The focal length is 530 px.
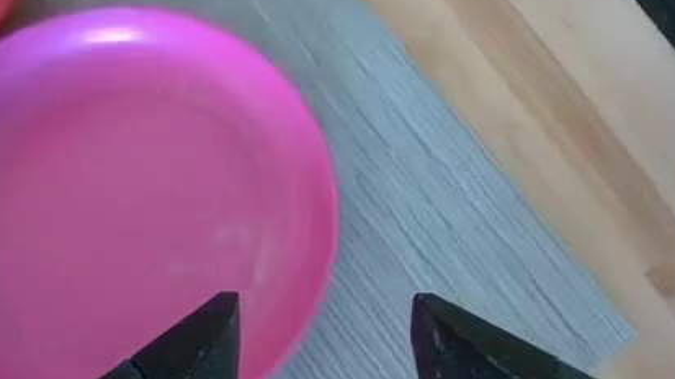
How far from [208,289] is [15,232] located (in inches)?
3.65

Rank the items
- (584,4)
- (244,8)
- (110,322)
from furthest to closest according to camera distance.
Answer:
(584,4) > (244,8) > (110,322)

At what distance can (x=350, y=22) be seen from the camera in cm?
28.6

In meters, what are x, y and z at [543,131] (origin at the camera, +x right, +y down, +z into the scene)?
(0.104, -0.029, 0.287)

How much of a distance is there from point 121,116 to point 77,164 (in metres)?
0.031

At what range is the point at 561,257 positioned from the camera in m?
0.270

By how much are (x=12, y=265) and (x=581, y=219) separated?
27.3 cm

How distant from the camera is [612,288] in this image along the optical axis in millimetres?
270

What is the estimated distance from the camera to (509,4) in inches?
11.96

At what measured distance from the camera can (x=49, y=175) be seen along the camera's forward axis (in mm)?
236

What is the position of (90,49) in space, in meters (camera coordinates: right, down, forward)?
(-0.118, -0.067, 0.245)

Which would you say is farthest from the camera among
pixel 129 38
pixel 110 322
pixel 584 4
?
pixel 584 4

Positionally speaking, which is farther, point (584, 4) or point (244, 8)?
point (584, 4)

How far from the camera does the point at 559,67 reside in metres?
0.298

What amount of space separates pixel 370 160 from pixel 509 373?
200 mm

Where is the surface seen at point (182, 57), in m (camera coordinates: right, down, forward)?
(-0.076, -0.064, 0.254)

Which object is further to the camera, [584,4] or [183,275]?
[584,4]

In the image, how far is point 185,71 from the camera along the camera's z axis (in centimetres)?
25.6

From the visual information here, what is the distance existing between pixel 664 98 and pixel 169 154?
0.260 metres

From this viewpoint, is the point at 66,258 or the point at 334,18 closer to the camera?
the point at 66,258

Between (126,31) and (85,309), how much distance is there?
131mm

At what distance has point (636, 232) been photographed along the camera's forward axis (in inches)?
11.00

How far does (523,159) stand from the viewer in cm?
28.1
